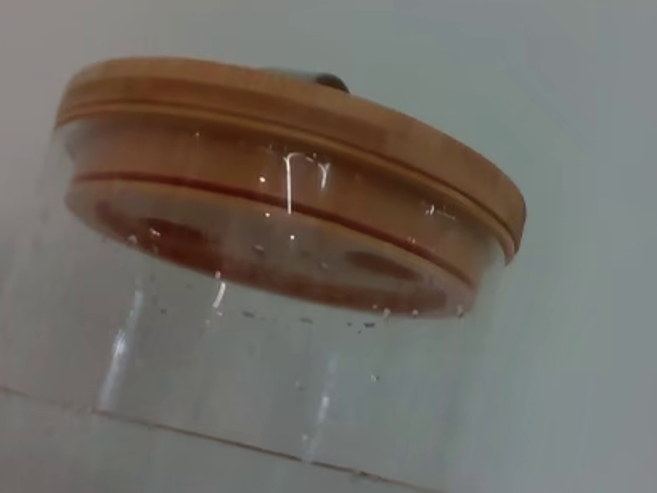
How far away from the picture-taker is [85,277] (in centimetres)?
35.5

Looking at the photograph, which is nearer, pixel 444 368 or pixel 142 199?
pixel 142 199

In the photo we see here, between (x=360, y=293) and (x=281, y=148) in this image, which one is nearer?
(x=281, y=148)

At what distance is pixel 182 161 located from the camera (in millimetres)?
253

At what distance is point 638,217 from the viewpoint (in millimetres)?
424

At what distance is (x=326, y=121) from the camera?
24.5cm

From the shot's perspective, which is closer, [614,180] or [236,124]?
[236,124]

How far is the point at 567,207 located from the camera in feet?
1.379

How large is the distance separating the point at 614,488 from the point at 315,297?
15.8cm

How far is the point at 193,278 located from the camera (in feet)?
1.151

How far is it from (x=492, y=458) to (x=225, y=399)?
12.0 centimetres

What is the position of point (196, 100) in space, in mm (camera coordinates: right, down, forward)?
(-33, -37, 248)

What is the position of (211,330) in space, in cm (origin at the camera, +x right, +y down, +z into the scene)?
(-4.2, 3.0, 35.5)

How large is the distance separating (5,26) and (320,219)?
201 millimetres

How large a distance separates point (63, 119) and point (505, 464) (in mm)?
229

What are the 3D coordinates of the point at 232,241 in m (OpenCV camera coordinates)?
(-0.030, -0.002, 0.307)

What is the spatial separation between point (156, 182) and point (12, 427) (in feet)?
0.427

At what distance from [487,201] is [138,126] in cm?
9.6

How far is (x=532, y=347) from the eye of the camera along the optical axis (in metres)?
0.411

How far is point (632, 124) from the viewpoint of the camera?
42.9cm

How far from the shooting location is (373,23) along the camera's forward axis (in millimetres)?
418
